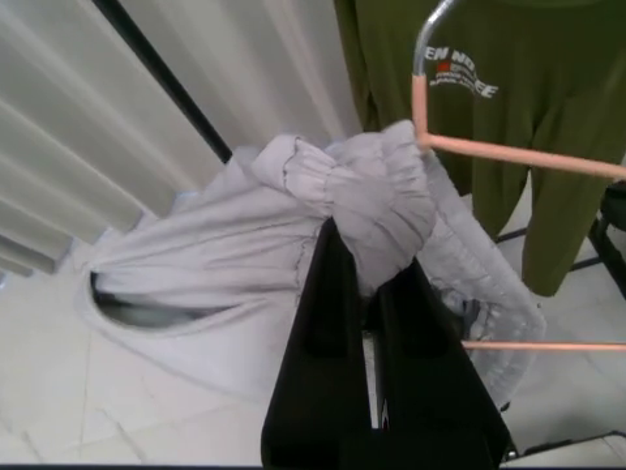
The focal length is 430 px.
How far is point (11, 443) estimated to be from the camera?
144.5cm

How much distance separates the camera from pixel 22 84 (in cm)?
111.3

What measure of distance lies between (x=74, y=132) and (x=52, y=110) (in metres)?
0.091

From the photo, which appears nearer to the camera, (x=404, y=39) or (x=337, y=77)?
(x=404, y=39)

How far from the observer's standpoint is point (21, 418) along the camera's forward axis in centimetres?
148.4

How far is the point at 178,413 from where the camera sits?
1316 millimetres

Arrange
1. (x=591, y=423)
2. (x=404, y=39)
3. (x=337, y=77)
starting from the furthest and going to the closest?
1. (x=337, y=77)
2. (x=591, y=423)
3. (x=404, y=39)

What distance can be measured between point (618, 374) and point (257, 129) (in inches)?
49.70

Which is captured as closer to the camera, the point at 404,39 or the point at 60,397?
the point at 404,39

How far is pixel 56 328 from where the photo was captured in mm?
1625

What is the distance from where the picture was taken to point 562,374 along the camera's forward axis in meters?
1.033

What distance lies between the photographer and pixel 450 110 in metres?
0.639

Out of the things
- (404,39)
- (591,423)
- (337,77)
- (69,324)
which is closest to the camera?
(404,39)

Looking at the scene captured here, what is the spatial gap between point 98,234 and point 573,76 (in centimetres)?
171.6

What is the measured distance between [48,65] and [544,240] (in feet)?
4.007

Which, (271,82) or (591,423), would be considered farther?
(271,82)

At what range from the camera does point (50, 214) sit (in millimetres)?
1529

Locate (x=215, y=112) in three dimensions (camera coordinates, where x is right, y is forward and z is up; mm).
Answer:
(-310, 1358, 391)

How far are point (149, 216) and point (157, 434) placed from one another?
2.578 feet

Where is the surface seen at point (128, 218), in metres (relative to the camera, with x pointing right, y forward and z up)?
(-0.727, 1.675, 0.064)

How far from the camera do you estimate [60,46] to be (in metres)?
1.055

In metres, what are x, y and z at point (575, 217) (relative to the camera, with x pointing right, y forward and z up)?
(0.380, 0.599, 0.025)

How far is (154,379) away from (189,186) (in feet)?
2.338
